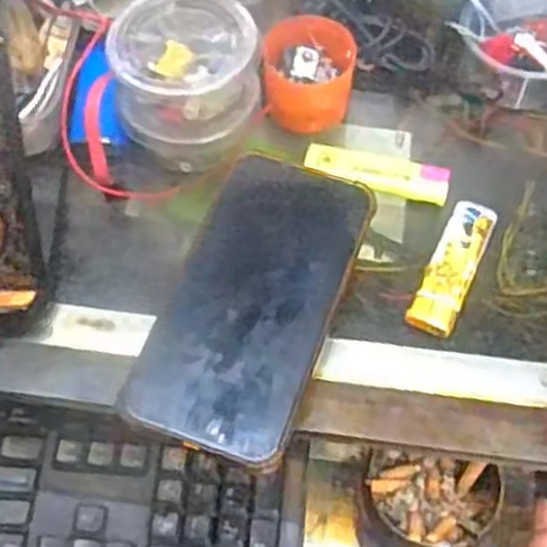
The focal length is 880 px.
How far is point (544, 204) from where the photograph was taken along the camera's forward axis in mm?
591

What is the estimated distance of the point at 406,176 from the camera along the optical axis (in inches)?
19.55

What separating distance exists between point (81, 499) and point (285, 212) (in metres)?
0.219

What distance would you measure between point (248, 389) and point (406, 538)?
6.52 inches

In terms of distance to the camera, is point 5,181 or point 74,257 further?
point 74,257

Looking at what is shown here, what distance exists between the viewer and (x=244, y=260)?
434mm

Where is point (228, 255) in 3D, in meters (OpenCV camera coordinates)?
(-0.023, -0.009, 0.436)

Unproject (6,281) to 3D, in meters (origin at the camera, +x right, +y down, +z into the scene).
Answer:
(-0.138, 0.004, 0.453)

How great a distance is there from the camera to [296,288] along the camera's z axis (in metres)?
0.426

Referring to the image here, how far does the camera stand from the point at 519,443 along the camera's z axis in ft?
1.408

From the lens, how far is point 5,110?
0.413 meters

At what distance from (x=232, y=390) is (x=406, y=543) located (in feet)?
0.565

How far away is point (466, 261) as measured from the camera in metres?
0.466

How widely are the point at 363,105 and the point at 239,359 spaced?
278 mm

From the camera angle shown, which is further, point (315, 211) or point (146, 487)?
point (146, 487)

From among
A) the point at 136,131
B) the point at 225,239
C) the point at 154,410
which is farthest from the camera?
the point at 136,131

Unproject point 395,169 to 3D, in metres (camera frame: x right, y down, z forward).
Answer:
(0.069, -0.059, 0.498)

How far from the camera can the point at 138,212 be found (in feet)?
1.752

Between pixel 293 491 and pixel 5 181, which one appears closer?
pixel 5 181

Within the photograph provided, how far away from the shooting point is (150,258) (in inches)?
19.70

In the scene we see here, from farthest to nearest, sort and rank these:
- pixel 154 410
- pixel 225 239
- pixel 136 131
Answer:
pixel 136 131 → pixel 225 239 → pixel 154 410

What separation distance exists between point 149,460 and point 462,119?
0.306m

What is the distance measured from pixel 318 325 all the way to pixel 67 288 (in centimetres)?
14.9
